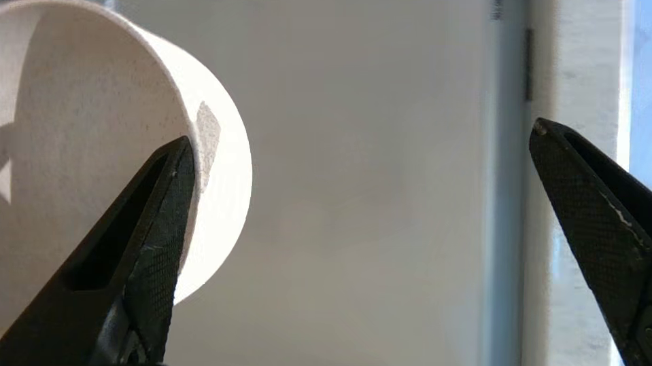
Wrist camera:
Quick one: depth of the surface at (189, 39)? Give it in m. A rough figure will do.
0.31 m
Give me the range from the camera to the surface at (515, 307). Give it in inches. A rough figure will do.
12 in
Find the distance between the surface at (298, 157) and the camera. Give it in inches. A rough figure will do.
12 in
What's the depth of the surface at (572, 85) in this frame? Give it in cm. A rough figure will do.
24 cm
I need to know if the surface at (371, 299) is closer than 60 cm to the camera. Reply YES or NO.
YES
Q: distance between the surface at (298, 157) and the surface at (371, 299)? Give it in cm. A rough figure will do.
11 cm
